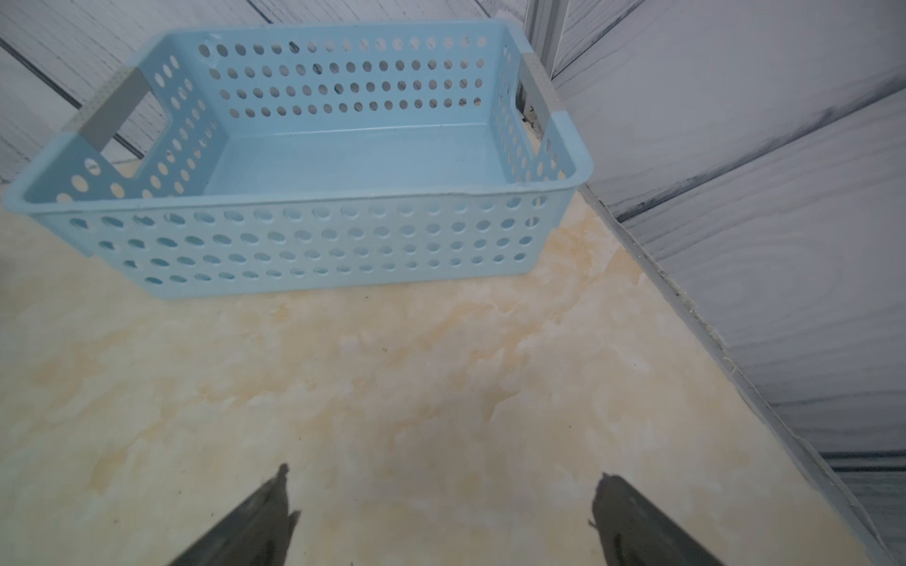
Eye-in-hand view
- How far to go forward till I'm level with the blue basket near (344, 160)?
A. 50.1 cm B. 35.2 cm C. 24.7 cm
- C
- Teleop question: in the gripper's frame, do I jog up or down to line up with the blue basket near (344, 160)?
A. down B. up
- B
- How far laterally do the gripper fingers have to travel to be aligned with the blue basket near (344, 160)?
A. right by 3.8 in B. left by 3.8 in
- B
